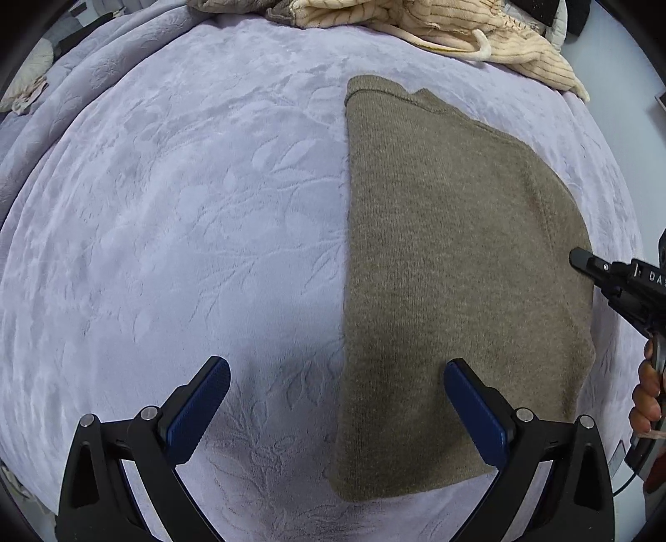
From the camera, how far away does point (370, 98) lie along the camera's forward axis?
6.82 inches

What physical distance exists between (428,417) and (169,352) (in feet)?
0.56

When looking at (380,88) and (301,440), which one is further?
(380,88)

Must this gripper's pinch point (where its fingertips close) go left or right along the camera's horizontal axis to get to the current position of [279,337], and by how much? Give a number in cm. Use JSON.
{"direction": "left", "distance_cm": 3.5}

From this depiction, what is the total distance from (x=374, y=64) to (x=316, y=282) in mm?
236

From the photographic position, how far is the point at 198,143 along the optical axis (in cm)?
17.4

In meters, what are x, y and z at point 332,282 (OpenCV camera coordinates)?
(-0.002, 0.000, 0.163)

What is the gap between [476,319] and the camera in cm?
14.2

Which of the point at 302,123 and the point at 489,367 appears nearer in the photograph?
the point at 489,367

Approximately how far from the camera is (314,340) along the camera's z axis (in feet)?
0.51

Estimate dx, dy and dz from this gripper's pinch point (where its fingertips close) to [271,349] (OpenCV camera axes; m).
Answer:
(-0.039, 0.006, 0.023)

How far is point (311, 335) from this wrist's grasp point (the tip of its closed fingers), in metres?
0.03

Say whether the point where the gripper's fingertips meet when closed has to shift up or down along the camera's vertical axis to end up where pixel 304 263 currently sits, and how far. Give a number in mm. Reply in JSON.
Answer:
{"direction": "up", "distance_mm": 47}

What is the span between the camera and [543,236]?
16.8 centimetres

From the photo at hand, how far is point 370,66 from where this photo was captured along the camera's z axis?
7.57 inches

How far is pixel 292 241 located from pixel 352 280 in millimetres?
48

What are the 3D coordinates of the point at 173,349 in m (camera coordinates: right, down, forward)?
(-0.110, 0.045, 0.146)

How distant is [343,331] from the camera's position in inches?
6.15

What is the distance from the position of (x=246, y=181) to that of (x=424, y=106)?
0.558 feet

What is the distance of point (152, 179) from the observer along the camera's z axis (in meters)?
0.17

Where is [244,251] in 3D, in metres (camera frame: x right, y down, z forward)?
(-0.060, -0.021, 0.162)

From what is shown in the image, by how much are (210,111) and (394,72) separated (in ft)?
0.62

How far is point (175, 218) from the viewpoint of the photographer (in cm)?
16.3

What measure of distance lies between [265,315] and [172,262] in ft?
0.26
